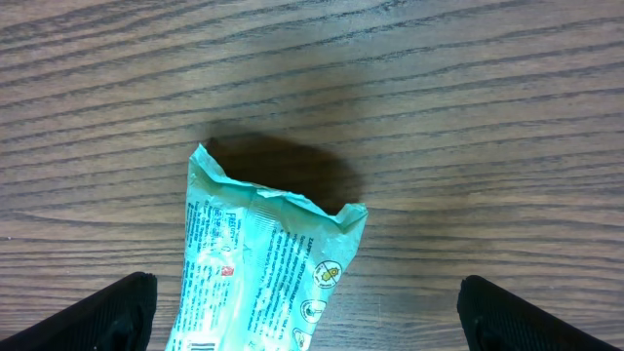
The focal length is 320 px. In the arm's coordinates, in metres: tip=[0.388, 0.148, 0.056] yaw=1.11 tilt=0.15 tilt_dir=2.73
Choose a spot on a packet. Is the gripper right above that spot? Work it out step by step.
Packet: pixel (269, 252)
Spot straight below the gripper: (310, 239)
Gap right in the image ≈ -0.016 m
Gap up in the image ≈ -0.008 m
Image right, in the arm's axes = (cos(yaw), sin(yaw)) = (cos(1.11), sin(1.11)) = (0.445, 0.896)
Image up, in the arm's axes = (-sin(yaw), cos(yaw)) = (-0.896, 0.445)
Move = gap right × image right + gap up × image up = -0.016 × (0.445, 0.896) + (-0.008) × (-0.896, 0.445) = (0.000, -0.018) m
Target = tip + move = (0.388, 0.148) + (0.000, -0.018) = (0.388, 0.130) m
Length of the move = √(0.000² + (-0.018)²) = 0.018 m
Lined up (within 0.02 m)? 0.018 < 0.02, so yes
